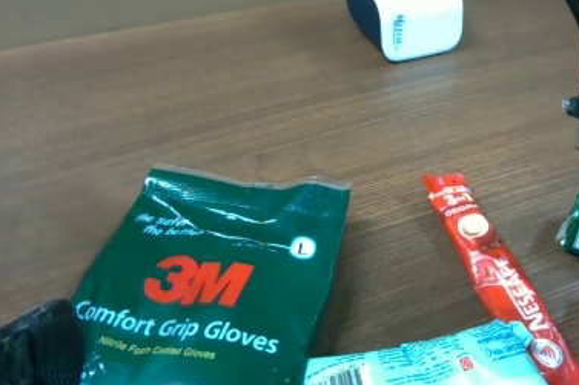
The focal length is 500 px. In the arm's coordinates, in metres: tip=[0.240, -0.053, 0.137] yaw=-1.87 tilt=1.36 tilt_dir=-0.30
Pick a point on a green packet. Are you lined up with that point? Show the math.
Green packet: at (198, 301)
Going straight down, the gripper lands: below the picture
Offset right in the picture ≈ -0.075 m
Offset up in the picture ≈ 0.098 m
Picture right, in the arm's axes = (cos(yaw), sin(yaw)) = (cos(-1.87), sin(-1.87)) = (-0.295, -0.956)
Picture up, in the arm's axes = (-sin(yaw), cos(yaw)) = (0.956, -0.295)
Move = offset right × picture right + offset up × picture up = -0.075 × (-0.295, -0.956) + 0.098 × (0.956, -0.295) = (0.116, 0.043) m
Target = tip + move = (0.240, -0.053) + (0.116, 0.043) = (0.356, -0.010) m
Distance to move = √(0.116² + 0.043²) = 0.124 m
Lined up (within 0.02 m)? 0.124 ≥ 0.02, so no
